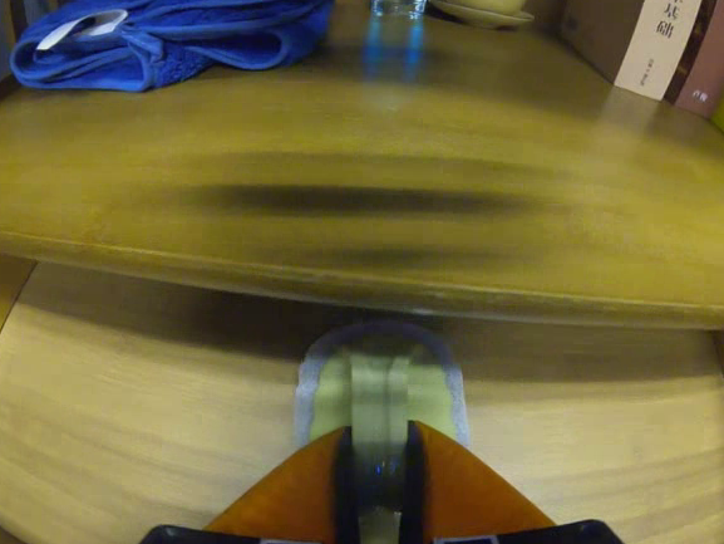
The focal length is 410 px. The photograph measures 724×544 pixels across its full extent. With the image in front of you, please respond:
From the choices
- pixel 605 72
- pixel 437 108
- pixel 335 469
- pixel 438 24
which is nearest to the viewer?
pixel 335 469

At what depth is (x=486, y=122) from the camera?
148 millimetres

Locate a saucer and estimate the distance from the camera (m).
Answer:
(486,18), 0.262 m

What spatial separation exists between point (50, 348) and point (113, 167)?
153 millimetres

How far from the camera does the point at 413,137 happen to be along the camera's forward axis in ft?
0.44

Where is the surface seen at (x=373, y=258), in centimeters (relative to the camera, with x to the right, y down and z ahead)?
(0.3, -0.4, 9.8)

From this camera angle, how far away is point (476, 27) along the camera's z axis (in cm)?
27.7

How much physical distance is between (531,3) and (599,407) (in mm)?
412

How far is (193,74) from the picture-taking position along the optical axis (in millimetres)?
169

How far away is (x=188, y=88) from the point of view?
16.2 cm

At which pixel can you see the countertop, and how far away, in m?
[363, 166], 0.122 m

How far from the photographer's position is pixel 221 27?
0.14 meters

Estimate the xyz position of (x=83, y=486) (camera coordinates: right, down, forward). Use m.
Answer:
(-0.144, 0.125, 0.145)

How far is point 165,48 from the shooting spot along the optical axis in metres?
0.15

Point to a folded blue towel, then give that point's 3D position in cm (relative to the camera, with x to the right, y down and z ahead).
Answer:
(187, 9), at (-8.1, -13.7, 13.8)

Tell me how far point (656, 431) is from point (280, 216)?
0.787 ft

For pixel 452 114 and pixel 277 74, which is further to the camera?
pixel 277 74

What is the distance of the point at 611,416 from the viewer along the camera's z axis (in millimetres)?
184

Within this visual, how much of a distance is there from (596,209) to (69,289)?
0.931 feet

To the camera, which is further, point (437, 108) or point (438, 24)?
point (438, 24)
